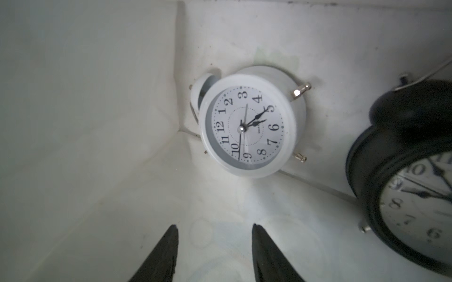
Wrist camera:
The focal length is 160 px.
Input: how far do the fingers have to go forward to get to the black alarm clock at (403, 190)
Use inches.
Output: 0.4 in
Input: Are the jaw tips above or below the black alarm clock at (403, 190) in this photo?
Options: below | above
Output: below
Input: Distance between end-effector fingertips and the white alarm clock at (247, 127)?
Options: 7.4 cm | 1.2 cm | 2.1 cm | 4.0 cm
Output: 7.4 cm
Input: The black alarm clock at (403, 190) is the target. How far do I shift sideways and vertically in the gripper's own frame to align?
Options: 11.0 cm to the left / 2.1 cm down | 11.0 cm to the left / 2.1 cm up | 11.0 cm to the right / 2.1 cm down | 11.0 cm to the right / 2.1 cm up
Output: 11.0 cm to the right / 2.1 cm up
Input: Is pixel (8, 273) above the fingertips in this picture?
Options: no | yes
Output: no
